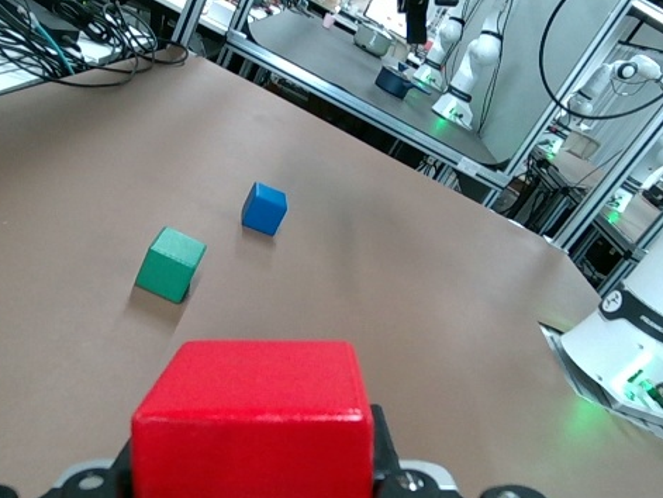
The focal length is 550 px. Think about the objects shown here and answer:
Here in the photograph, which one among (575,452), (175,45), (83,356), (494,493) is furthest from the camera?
(175,45)

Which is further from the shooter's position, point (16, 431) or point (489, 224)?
point (489, 224)

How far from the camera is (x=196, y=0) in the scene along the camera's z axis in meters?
1.381

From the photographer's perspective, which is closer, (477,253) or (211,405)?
(211,405)

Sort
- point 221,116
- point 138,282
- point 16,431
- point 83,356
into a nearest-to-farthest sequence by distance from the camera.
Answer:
point 16,431 → point 83,356 → point 138,282 → point 221,116

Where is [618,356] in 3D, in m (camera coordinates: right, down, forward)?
(0.439, 0.164, 0.866)

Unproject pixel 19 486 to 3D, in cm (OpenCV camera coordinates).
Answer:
(-19.7, 14.9, 33.5)

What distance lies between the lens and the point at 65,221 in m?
0.576

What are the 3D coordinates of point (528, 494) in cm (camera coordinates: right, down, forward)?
(3.9, 4.8, 11.2)

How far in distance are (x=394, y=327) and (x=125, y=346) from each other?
382 millimetres

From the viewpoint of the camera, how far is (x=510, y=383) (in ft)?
2.548

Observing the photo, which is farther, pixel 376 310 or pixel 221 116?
pixel 221 116

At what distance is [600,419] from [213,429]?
0.844 m

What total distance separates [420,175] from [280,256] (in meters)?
0.870

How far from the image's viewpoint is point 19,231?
1.729 feet

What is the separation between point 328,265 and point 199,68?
81.9cm

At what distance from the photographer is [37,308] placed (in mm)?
458

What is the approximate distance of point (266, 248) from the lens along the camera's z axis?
75.3 cm

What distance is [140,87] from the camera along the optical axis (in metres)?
1.033

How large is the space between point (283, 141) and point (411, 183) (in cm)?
38.6

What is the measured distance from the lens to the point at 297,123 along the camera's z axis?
54.07 inches

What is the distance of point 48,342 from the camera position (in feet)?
1.432

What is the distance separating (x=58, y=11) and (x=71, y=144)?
1.730 ft
